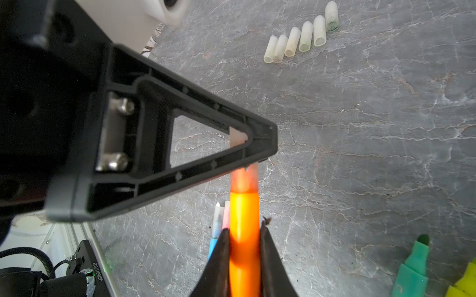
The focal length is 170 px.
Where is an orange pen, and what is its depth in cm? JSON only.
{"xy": [245, 269], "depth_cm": 7.7}
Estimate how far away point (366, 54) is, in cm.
19.7
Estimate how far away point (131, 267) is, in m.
0.28
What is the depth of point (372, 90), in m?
0.18
